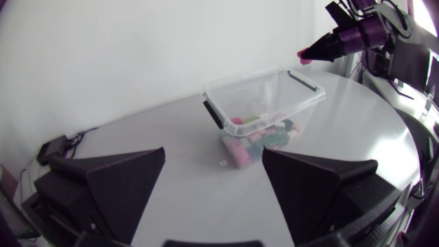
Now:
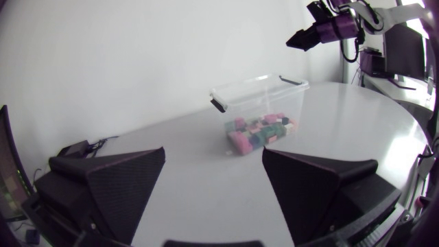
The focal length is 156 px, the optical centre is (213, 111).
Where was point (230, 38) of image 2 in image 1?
[228, 15]
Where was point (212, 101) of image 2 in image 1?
[206, 103]
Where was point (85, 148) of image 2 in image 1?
[64, 145]
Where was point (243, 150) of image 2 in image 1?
[241, 163]
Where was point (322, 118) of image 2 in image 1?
[325, 122]
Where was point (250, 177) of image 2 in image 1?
[248, 197]
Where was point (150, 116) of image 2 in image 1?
[131, 105]
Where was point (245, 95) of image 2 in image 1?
[245, 91]
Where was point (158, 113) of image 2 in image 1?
[139, 101]
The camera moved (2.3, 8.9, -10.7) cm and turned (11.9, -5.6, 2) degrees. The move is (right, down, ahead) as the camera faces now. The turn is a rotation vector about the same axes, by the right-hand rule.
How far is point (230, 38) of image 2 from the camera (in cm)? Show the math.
Match in image 1: (228, 15)
Lens distortion: too large to triangulate
Depth by eye ~ 72.8 cm
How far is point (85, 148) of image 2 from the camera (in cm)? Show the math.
Match in image 1: (64, 145)
Lens distortion: too large to triangulate
Depth by eye ~ 59.1 cm
